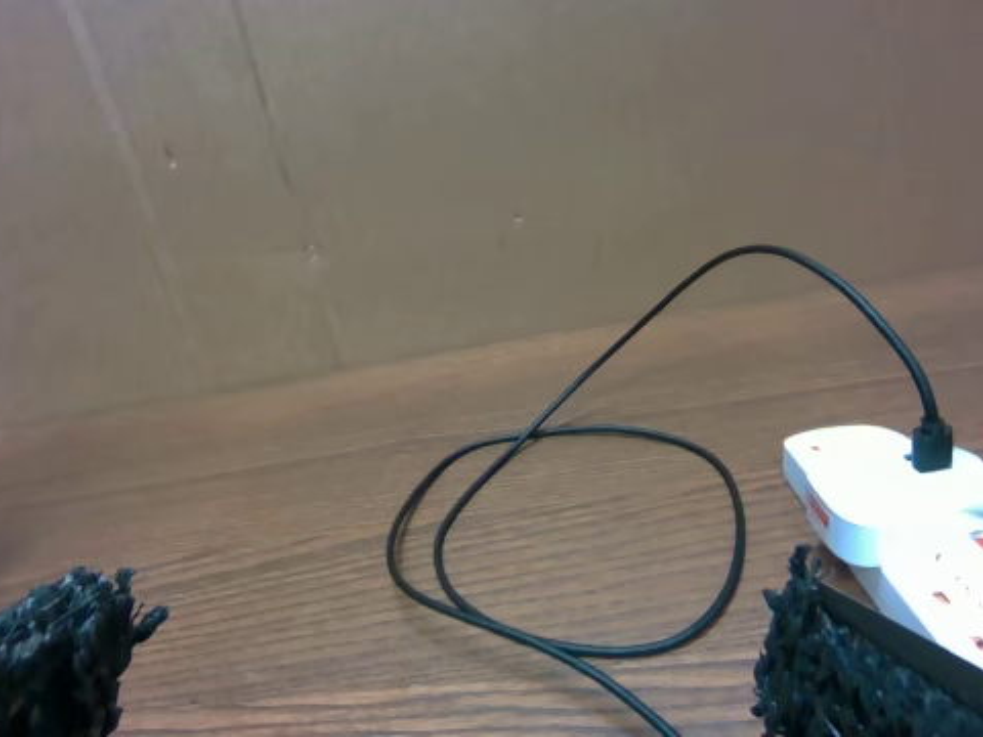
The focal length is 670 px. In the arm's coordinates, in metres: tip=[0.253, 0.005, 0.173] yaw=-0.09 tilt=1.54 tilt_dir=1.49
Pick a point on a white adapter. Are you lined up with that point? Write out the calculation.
White adapter: pixel (955, 576)
Spot straight below the gripper: below the picture
Gap right in the picture ≈ 0.176 m
Gap up in the picture ≈ 0.137 m
Picture right, in the arm's axes = (cos(yaw), sin(yaw)) = (cos(-0.09), sin(-0.09)) = (0.996, -0.090)
Picture up, in the arm's axes = (-sin(yaw), cos(yaw)) = (0.090, 0.996)
Move = gap right · picture right + gap up · picture up = 0.176 · (0.996, -0.090) + 0.137 · (0.090, 0.996) = (0.188, 0.121) m
Target = tip + move = (0.253, 0.005) + (0.188, 0.121) = (0.441, 0.126) m
Distance to move = √(0.188² + 0.121²) = 0.224 m
Lined up (within 0.02 m)? 0.224 ≥ 0.02, so no
